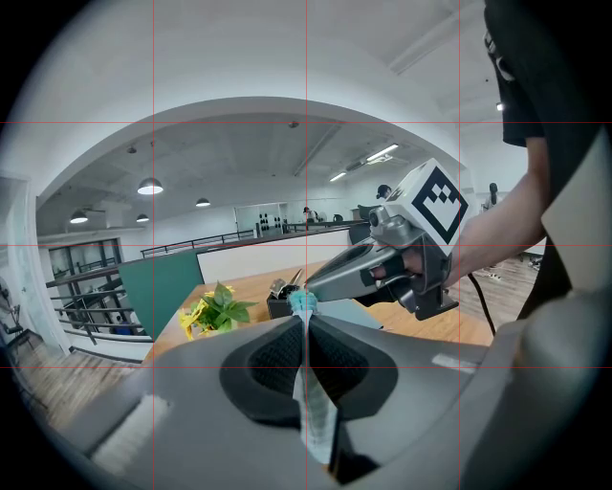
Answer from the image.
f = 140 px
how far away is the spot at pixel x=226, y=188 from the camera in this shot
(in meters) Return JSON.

{"estimate_m": 4.83}

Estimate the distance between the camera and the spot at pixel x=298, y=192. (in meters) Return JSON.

{"estimate_m": 5.58}

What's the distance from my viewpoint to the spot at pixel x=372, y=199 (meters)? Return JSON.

{"estimate_m": 5.24}

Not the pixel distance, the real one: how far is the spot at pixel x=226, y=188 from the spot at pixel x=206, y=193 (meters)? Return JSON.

{"estimate_m": 0.76}

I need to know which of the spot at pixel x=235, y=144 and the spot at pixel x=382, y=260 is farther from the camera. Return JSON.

{"estimate": "spot at pixel x=235, y=144"}

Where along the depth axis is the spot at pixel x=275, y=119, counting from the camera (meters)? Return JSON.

{"estimate_m": 2.48}

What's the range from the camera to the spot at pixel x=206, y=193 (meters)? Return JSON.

{"estimate_m": 4.60}

